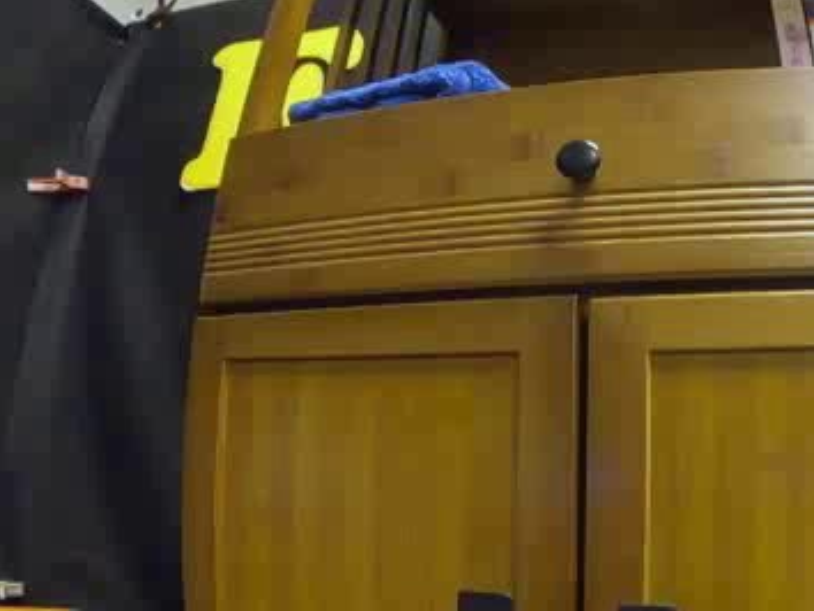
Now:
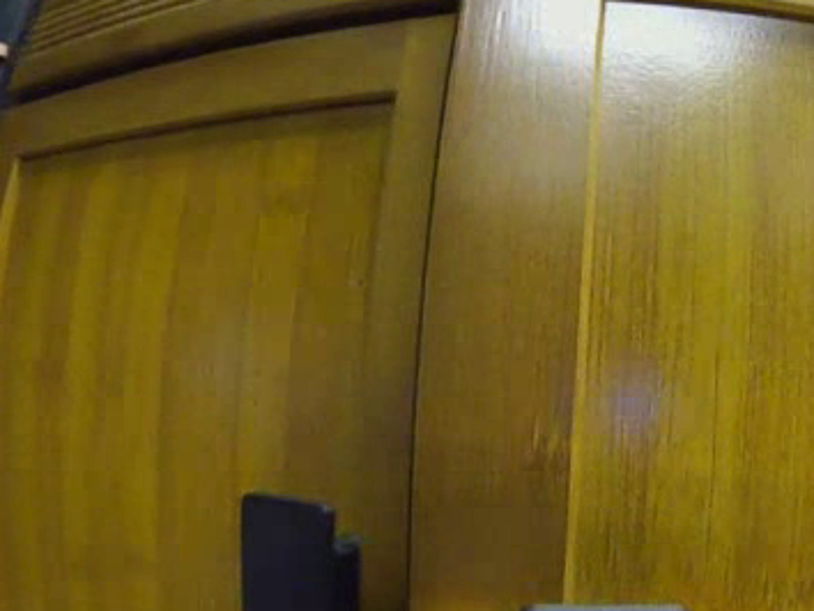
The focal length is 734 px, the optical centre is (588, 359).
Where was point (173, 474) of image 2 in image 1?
[387, 583]
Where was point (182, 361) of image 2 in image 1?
[390, 514]
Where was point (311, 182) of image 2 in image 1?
[470, 406]
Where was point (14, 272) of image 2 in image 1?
[236, 447]
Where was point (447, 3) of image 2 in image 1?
[545, 289]
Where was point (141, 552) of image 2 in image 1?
out of view
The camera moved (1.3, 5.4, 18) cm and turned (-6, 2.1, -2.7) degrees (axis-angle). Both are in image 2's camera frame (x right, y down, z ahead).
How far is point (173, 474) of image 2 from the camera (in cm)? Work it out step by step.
In image 1: (387, 583)
Lens distortion: too large to triangulate
Depth ≈ 24.3 cm
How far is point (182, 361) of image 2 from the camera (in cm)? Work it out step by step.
In image 1: (390, 514)
Lens distortion: too large to triangulate
Depth ≈ 24.5 cm
